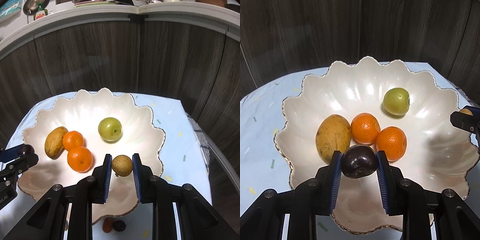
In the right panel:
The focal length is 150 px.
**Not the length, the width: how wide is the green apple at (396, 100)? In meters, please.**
approximately 0.045 meters

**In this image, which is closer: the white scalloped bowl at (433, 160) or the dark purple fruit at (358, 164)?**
the dark purple fruit

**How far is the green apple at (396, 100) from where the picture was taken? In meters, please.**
approximately 0.233 meters

